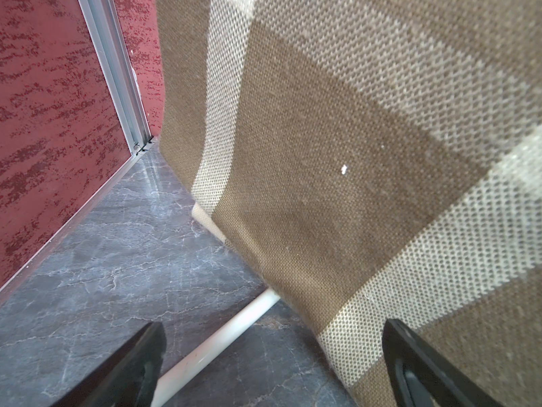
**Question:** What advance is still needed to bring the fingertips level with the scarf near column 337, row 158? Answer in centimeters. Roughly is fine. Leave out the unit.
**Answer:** 4

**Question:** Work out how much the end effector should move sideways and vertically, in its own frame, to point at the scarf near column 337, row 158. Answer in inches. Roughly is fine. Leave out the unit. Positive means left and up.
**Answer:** [-1, 2]

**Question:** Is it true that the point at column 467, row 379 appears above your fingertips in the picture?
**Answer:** no

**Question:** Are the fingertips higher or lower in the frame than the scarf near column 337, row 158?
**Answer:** lower

